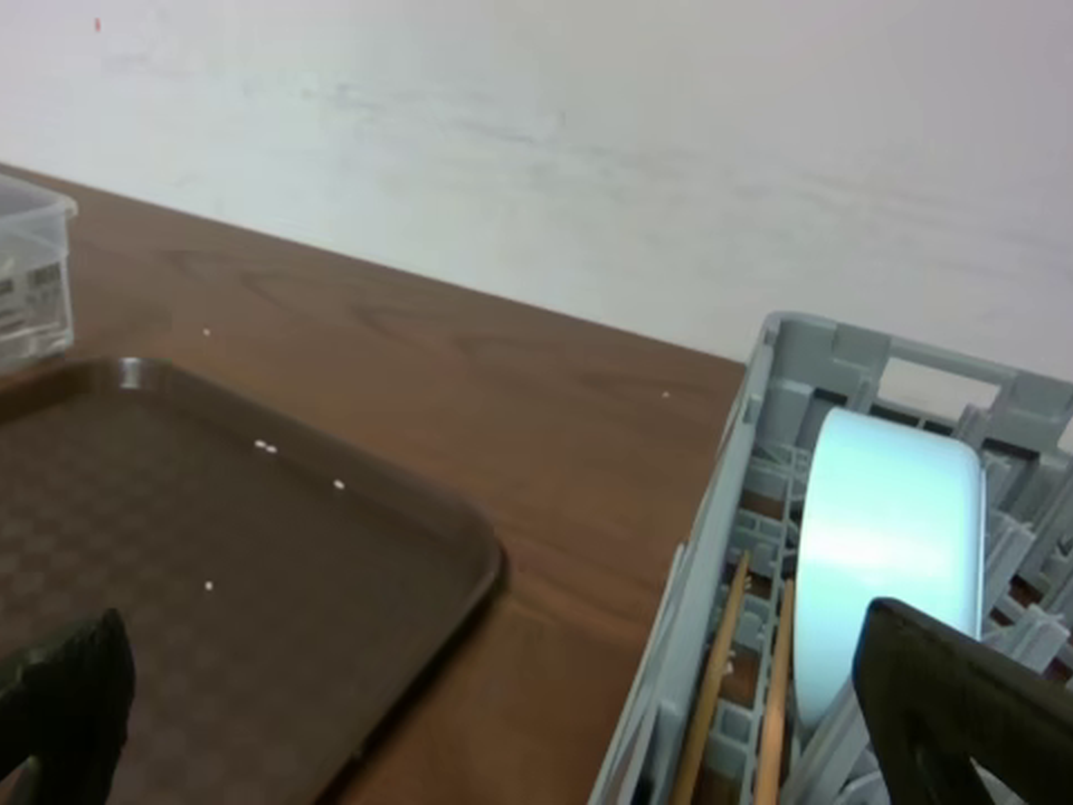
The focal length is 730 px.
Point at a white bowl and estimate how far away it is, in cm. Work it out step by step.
Position in the image: (893, 515)
Endpoints: (799, 566), (980, 576)
Size in the image = √((980 - 799)² + (576 - 566)²) = 181 px
Real size ≈ 5.4 cm
Depth = focal length · real size / size in the image = 730 · 5.4 / 181 = 21.8 cm
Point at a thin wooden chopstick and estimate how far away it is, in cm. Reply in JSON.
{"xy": [709, 705], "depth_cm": 27.8}
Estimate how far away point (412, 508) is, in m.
0.381
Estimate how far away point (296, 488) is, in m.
0.386
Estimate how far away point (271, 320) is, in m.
0.562
